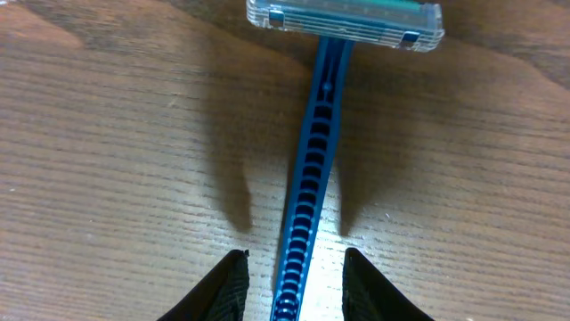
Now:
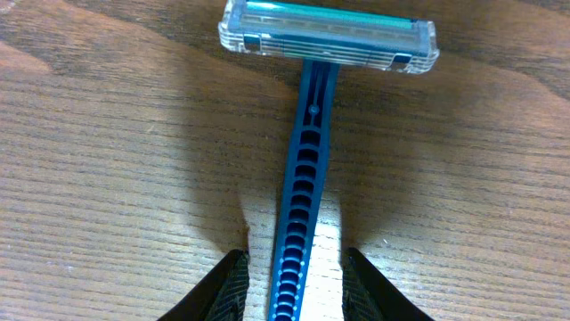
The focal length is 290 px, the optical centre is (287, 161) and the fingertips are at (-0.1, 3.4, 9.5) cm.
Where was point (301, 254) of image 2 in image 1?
[307, 234]
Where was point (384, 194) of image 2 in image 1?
[387, 170]
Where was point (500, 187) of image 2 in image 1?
[495, 166]
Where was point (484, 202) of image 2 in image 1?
[480, 180]
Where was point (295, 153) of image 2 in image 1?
[308, 129]
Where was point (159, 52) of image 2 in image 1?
[185, 29]
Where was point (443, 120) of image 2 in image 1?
[445, 102]
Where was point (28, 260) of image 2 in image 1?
[49, 227]
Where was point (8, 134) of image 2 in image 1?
[38, 104]
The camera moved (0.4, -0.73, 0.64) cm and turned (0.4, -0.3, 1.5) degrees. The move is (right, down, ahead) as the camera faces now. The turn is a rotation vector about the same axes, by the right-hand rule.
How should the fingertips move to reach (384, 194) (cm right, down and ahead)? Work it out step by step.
Match in image 1: (387, 170)
Lens distortion: small
With the camera's turn undone = (387, 170) rotated by (-0.4, 0.3, -1.5) degrees = (389, 169)
Disparity in y = 169 - 194 = -25 px
Pixels from centre = 169 - 161 = 8 px
Depth = (focal length * move down - pixels from centre * move ahead) / disparity = (290 * (-0.73) - 8 * 0.64) / (-25) = (-211.7 - 5.12) / (-25) = -216.82 / (-25) = 8.7 cm
Right of the camera = (x - centre x) * depth / focal length = (384 - 287) * 8.7 / 290 = 2.9 cm
Down from the camera = (y - centre y) * depth / focal length = (194 - 161) * 8.7 / 290 = 1.0 cm
Offset = (right, down, depth) - fingertips = (2.9, 1.0, 8.7) - (-0.1, 3.4, 9.5) = (3.0, -2.4, -0.8) cm
Would the fingertips close on that exact spot? no
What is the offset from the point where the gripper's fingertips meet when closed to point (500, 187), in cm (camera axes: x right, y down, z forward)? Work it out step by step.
Match in image 1: (495, 166)
Lens distortion: small
With the camera's turn undone = (495, 166) rotated by (-0.4, 0.3, -1.5) degrees = (497, 163)
Disparity in y = 163 - 187 = -24 px
Pixels from centre = 163 - 161 = 2 px
Depth = (focal length * move down - pixels from centre * move ahead) / disparity = (290 * (-0.73) - 2 * 0.64) / (-24) = (-211.7 - 1.28) / (-24) = -212.98 / (-24) = 8.9 cm
Right of the camera = (x - centre x) * depth / focal length = (500 - 287) * 8.9 / 290 = 6.5 cm
Down from the camera = (y - centre y) * depth / focal length = (187 - 161) * 8.9 / 290 = 0.8 cm
Offset = (right, down, depth) - fingertips = (6.5, 0.8, 8.9) - (-0.1, 3.4, 9.5) = (6.6, -2.6, -0.6) cm
Would the fingertips close on that exact spot? no
